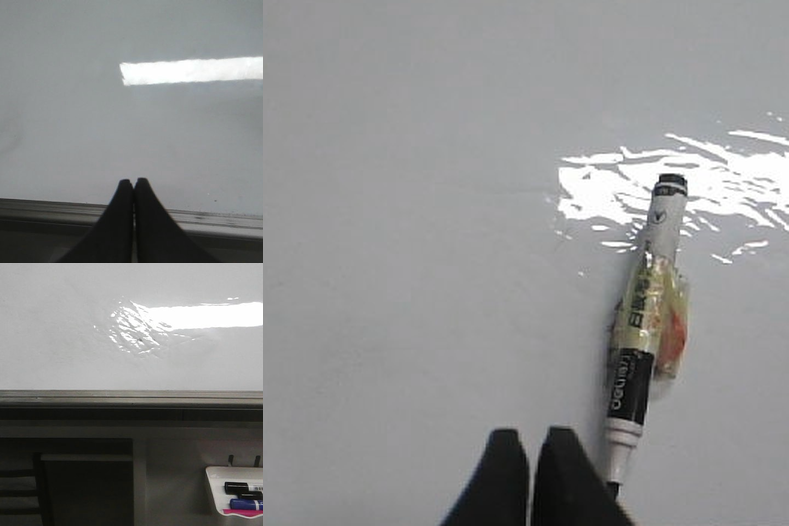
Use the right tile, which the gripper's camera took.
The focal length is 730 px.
Would you say the board at (275, 182) is less than 10 centimetres from the gripper's fingertips?
Options: Yes | No
=> No
Relative to my gripper, is the black-and-white marker at (645, 325) on the left or the right?
Options: left | right
=> right
Please tell me the depth of the black-and-white marker at (645, 325) as seen from the camera.
Options: 29 centimetres | 45 centimetres
=> 29 centimetres
